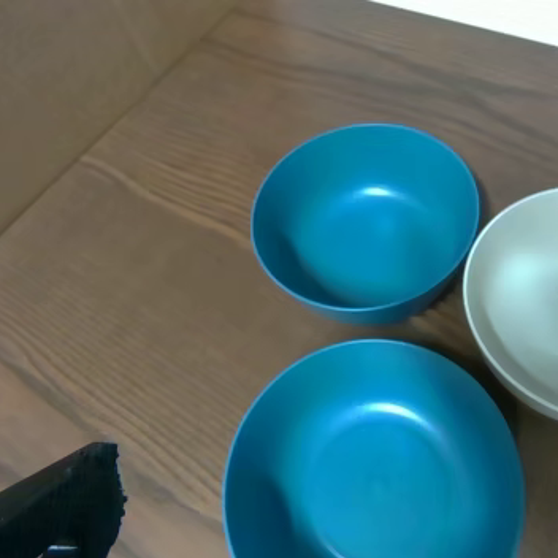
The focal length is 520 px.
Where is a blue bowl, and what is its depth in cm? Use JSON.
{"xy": [374, 484], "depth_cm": 33.9}
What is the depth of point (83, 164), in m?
0.533
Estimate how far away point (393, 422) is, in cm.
35.6
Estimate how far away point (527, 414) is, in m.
0.355
